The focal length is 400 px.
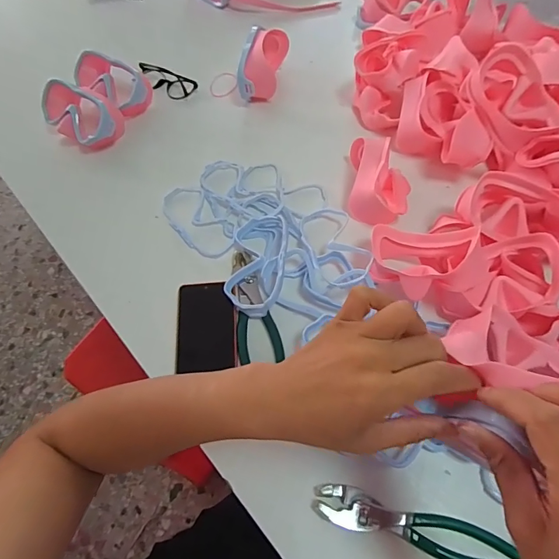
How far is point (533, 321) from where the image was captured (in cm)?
51.0

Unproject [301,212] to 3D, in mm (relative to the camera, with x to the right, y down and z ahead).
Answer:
(32, -100, 613)

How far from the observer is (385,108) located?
0.697m

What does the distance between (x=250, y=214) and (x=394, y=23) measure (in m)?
0.477

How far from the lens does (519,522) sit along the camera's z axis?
0.684 feet

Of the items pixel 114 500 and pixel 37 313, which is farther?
pixel 37 313

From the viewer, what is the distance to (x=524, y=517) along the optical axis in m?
0.207

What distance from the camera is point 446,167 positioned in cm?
64.4

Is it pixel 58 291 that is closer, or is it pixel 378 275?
pixel 378 275

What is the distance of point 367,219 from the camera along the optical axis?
581 mm

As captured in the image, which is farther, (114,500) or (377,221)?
(114,500)

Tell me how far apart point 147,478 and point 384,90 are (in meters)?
1.147

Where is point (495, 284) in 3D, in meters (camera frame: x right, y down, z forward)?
(0.264, 0.007, 0.509)

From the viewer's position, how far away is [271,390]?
26.2 cm

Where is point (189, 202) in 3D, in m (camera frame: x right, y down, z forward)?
(-0.142, -0.121, 0.630)

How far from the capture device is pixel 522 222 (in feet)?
1.748

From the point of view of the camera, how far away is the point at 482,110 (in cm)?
57.5

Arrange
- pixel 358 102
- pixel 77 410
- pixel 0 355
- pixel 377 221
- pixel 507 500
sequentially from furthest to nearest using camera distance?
pixel 0 355 → pixel 358 102 → pixel 377 221 → pixel 77 410 → pixel 507 500

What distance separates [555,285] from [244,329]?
0.366 meters

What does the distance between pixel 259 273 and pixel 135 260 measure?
387mm

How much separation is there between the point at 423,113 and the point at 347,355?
544mm

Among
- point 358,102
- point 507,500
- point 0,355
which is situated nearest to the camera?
point 507,500

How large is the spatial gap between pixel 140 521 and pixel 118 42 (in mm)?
1244
